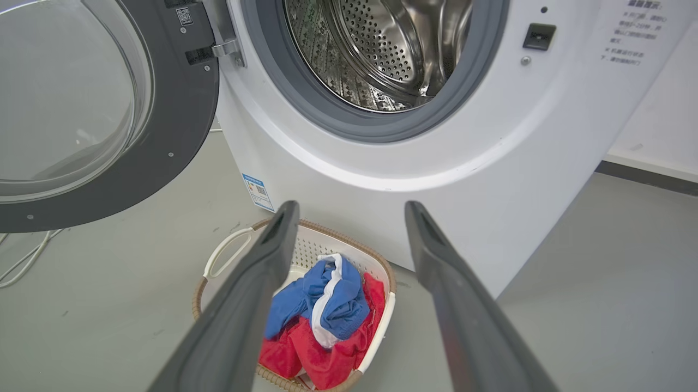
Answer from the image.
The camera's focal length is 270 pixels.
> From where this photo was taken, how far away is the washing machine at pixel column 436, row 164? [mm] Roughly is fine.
385
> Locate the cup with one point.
cup not visible
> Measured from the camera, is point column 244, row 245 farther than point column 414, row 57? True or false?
false
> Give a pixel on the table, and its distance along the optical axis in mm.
table not visible
